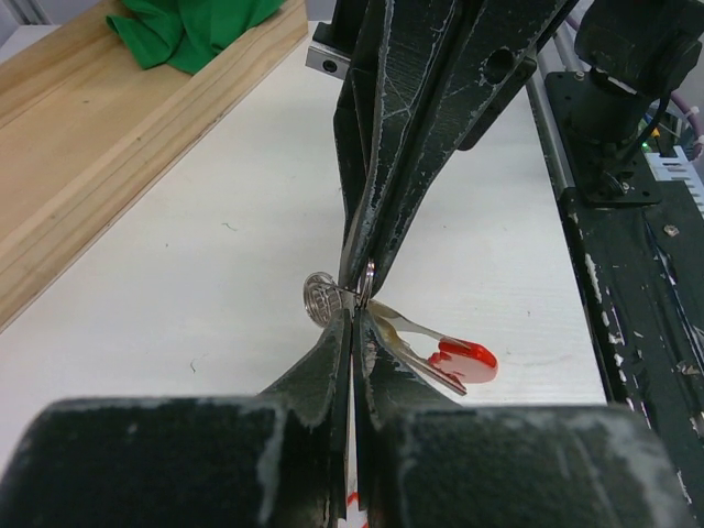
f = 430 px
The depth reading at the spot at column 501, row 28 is 112 millimeters.
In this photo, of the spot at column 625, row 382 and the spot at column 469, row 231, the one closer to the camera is the spot at column 625, row 382.
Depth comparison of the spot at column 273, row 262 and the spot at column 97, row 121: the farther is the spot at column 97, row 121.
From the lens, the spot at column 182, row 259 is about 384 millimeters away.
